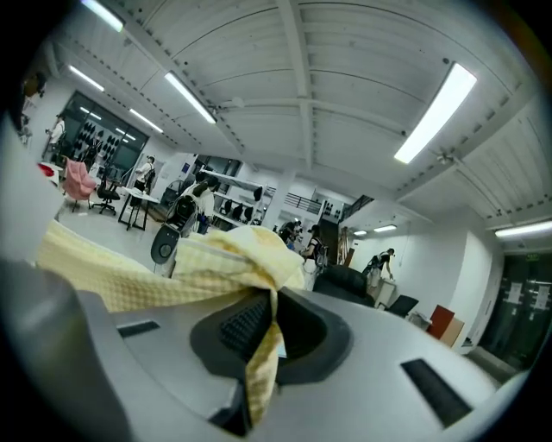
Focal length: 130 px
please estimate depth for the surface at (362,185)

approximately 243 centimeters

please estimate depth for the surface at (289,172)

approximately 286 centimeters

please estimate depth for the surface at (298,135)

approximately 204 centimeters

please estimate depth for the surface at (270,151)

approximately 294 centimeters

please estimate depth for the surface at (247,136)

approximately 263 centimeters

